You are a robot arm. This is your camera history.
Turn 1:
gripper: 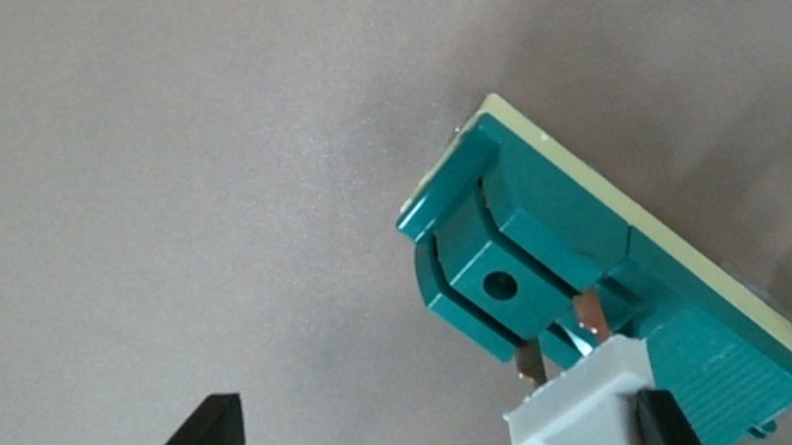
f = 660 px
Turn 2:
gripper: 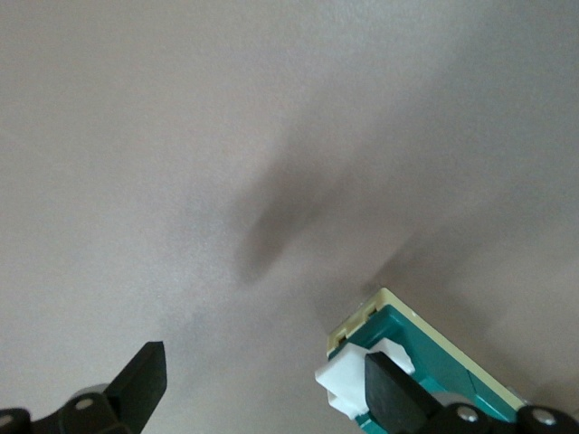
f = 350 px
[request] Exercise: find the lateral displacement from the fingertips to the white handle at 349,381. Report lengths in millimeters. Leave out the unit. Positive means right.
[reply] +36
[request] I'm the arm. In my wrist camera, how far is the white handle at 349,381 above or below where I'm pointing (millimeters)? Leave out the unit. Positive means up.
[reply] -9
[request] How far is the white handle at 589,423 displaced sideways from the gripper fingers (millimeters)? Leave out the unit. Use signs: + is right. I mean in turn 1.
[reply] +35
